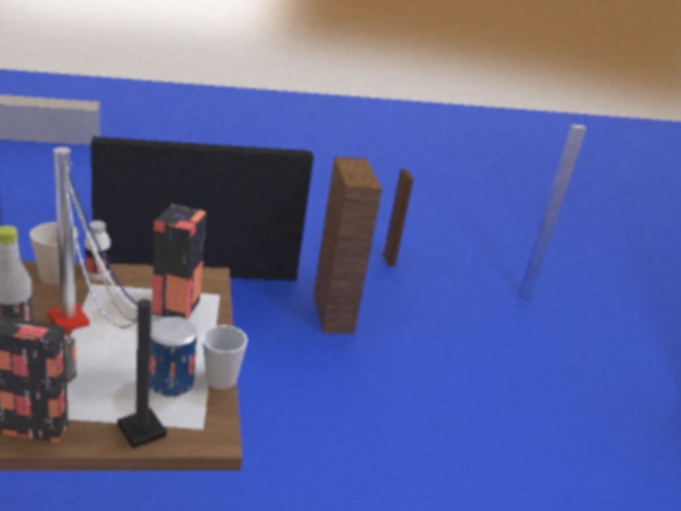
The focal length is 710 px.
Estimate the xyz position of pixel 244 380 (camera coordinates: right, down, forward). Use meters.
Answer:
(-0.344, 0.443, 2.528)

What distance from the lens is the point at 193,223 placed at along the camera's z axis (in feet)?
4.052

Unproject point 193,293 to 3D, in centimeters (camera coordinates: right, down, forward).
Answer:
(-27.6, 7.2, 131.7)

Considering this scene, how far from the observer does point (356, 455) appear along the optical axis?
230.1cm

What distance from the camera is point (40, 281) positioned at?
1356 mm

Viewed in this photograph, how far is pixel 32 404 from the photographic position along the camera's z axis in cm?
98.0

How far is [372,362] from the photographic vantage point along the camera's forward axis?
273.6 cm

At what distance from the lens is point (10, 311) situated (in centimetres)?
109.6

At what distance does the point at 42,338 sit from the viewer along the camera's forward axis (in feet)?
3.048

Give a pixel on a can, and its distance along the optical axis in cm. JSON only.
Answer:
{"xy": [172, 356], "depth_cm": 108.8}

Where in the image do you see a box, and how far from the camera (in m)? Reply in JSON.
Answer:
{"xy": [178, 261], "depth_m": 1.251}

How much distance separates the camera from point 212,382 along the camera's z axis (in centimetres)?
116.3
